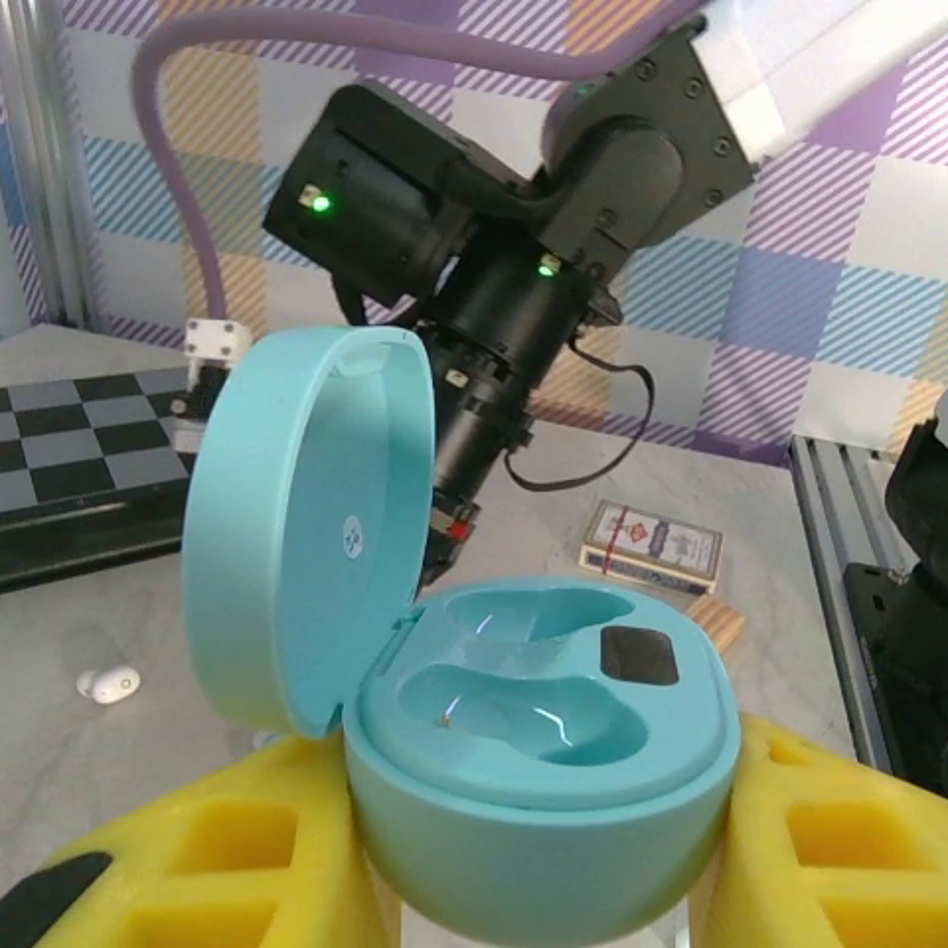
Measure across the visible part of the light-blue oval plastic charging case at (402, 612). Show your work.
Real size ≈ 5.8 cm
Opposite edges: (213, 417), (680, 897)
Size in pixels = √((680 - 213)² + (897 - 417)²) = 670 px
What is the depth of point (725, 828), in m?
0.07
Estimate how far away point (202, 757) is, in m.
0.35
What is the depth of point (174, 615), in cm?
42.1
